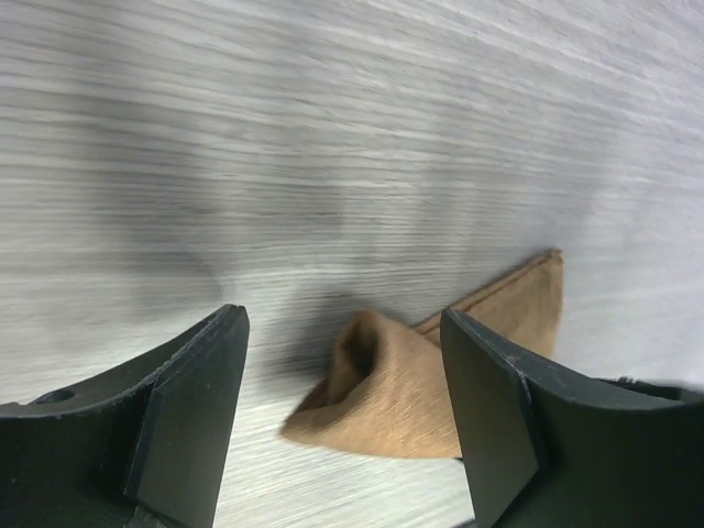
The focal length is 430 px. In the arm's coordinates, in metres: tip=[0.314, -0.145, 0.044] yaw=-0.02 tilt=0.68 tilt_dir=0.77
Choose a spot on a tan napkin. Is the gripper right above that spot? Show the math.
Tan napkin: pixel (382, 400)
Going straight down, the gripper lands at: (305, 284)
Gap right in the picture ≈ 0.017 m
Gap up in the picture ≈ -0.041 m
Picture right, in the arm's axes = (cos(yaw), sin(yaw)) = (cos(-0.02), sin(-0.02)) = (1.000, -0.020)
Picture up, in the arm's axes = (-sin(yaw), cos(yaw)) = (0.020, 1.000)
Move = gap right × picture right + gap up × picture up = 0.017 × (1.000, -0.020) + (-0.041) × (0.020, 1.000) = (0.016, -0.041) m
New position = tip + move = (0.314, -0.145) + (0.016, -0.041) = (0.330, -0.186) m
Distance to move = √(0.016² + (-0.041)²) = 0.044 m
Lined up (within 0.02 m)? 0.044 ≥ 0.02, so no
